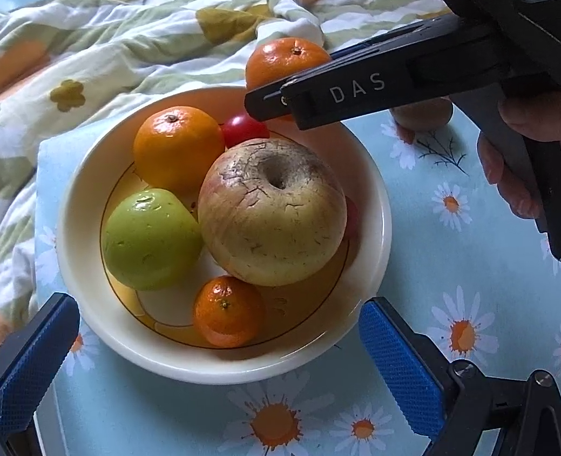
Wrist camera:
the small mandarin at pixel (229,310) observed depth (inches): 6
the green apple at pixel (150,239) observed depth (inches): 6
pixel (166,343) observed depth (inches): 6
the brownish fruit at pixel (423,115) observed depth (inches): 10
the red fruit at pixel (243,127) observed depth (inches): 8
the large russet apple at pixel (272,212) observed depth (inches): 5
